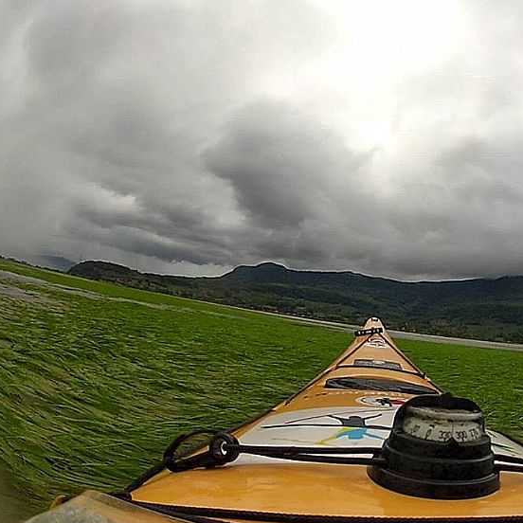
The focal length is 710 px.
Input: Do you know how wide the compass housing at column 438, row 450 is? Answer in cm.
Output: 9.8 cm, roughly.
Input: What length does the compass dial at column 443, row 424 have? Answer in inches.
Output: 2.7 in, roughly.
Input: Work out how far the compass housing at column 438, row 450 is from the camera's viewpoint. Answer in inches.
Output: 24.3 in, roughly.
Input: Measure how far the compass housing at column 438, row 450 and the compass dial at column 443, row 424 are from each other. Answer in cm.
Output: I'd say 2.4 cm.
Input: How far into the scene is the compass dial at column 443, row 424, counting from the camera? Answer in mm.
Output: The compass dial at column 443, row 424 sits about 611 mm away.
